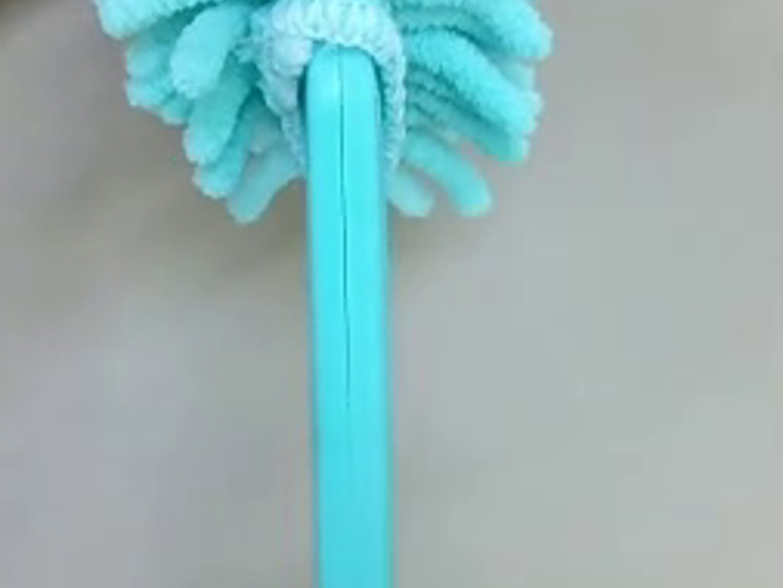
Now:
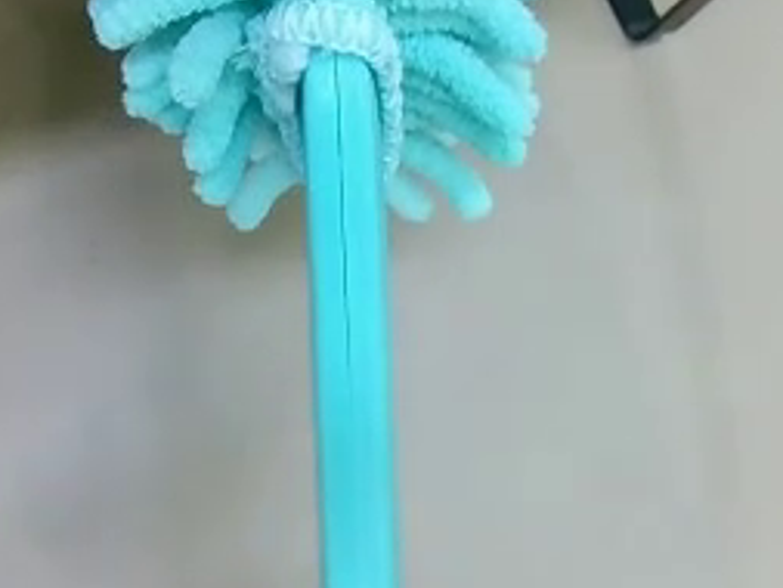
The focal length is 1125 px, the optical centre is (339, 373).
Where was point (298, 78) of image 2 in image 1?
moved
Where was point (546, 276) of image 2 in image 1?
out of view
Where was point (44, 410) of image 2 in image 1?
hidden
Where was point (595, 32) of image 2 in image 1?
out of view
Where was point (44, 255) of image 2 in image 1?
out of view
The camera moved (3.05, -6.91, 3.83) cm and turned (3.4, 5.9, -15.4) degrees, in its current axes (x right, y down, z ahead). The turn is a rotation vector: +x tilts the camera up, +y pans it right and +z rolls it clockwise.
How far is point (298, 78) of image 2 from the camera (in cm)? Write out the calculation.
In image 1: it moved, so can't triangulate
Depth ≈ 14.0 cm
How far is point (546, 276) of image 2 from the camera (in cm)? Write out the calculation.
In image 1: out of view, so can't triangulate
Depth ≈ 26.7 cm
